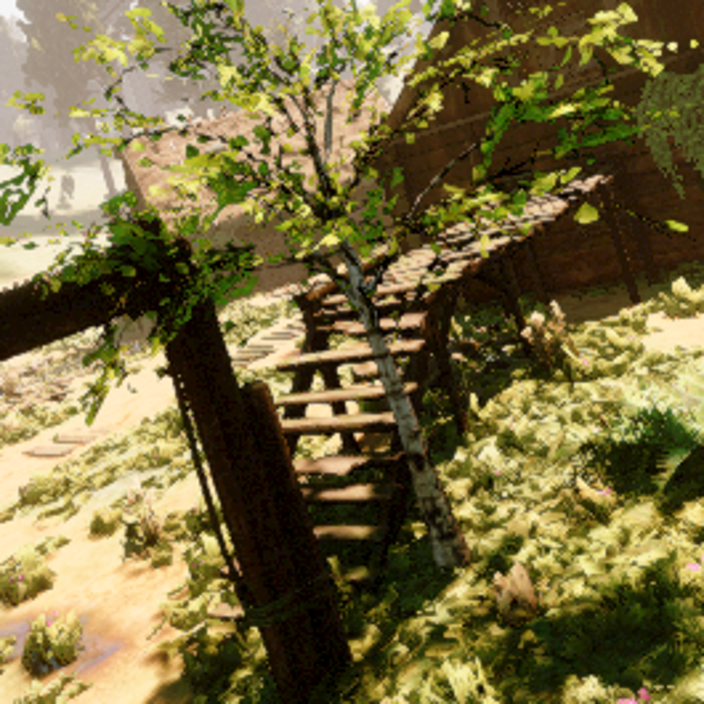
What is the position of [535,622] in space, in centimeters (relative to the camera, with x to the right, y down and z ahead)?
(120, 174, 632)

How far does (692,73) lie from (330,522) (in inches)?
416

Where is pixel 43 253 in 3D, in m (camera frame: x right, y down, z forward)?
(-24.86, -8.11, 66.21)

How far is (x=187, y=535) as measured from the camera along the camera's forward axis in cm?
1043

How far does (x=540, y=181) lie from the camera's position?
15.3 feet

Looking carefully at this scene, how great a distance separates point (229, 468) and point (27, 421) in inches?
530

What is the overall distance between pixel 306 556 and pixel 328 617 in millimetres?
479

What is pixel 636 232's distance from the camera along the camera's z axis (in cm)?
1488

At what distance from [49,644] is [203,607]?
5.84 ft

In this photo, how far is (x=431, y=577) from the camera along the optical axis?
23.7ft

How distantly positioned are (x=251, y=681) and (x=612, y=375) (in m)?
4.66

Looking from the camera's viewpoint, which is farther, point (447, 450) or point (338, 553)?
point (447, 450)

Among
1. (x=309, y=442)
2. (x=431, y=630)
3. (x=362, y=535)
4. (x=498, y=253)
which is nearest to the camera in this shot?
(x=431, y=630)

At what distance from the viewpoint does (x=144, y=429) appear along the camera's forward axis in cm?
1511

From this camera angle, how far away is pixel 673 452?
23.5 ft

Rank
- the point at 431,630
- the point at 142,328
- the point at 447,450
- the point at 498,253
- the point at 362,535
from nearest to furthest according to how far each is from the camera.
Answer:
the point at 431,630 < the point at 362,535 < the point at 447,450 < the point at 498,253 < the point at 142,328

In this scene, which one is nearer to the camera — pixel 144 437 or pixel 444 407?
pixel 444 407

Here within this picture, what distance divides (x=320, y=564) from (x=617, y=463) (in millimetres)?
2817

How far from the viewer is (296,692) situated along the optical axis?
6567 millimetres

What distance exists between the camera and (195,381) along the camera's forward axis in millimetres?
6007

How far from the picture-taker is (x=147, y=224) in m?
5.74

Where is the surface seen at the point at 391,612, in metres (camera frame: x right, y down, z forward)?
(0.27, 1.91, 7.10)

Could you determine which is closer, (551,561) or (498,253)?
(551,561)
